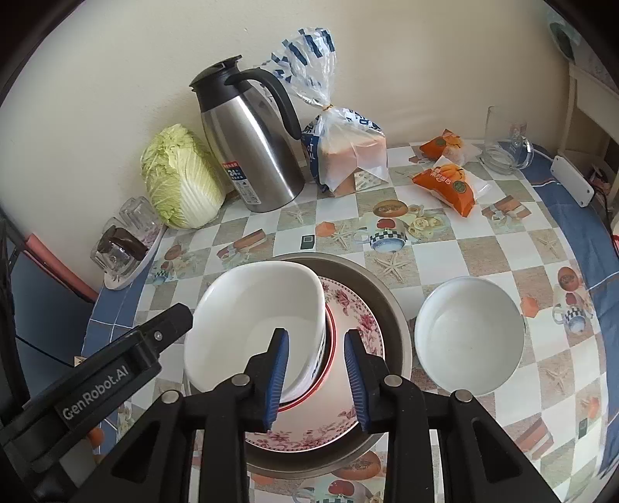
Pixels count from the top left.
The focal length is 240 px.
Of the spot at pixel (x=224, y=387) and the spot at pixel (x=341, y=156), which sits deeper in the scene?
spot at pixel (x=341, y=156)

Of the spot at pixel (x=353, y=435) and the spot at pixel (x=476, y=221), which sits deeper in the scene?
spot at pixel (x=476, y=221)

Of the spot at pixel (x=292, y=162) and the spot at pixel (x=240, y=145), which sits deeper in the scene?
spot at pixel (x=292, y=162)

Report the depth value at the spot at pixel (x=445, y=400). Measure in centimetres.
6.7

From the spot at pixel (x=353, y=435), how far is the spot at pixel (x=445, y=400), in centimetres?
12.2

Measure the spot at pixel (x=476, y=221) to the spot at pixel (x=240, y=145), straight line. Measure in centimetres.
37.3

